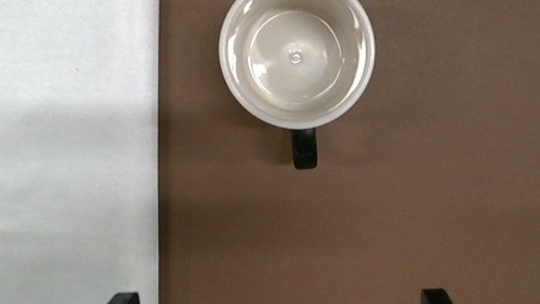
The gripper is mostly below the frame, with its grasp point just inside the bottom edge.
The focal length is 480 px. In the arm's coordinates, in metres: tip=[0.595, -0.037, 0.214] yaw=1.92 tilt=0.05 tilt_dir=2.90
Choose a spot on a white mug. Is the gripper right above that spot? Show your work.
White mug: pixel (296, 49)
Where the gripper would land: (289, 179)
Gap right in the picture ≈ 0.007 m
Gap up in the picture ≈ 0.104 m
Picture right, in the arm's axes = (cos(yaw), sin(yaw)) = (cos(1.92), sin(1.92)) = (-0.342, 0.940)
Picture up, in the arm's axes = (-sin(yaw), cos(yaw)) = (-0.940, -0.342)
Move = gap right × picture right + gap up × picture up = 0.007 × (-0.342, 0.940) + 0.104 × (-0.940, -0.342) = (-0.100, -0.029) m
Target = tip + move = (0.595, -0.037) + (-0.100, -0.029) = (0.495, -0.066) m
Length of the move = √((-0.100)² + (-0.029)²) = 0.104 m
Lined up (within 0.02 m)? 0.104 ≥ 0.02, so no
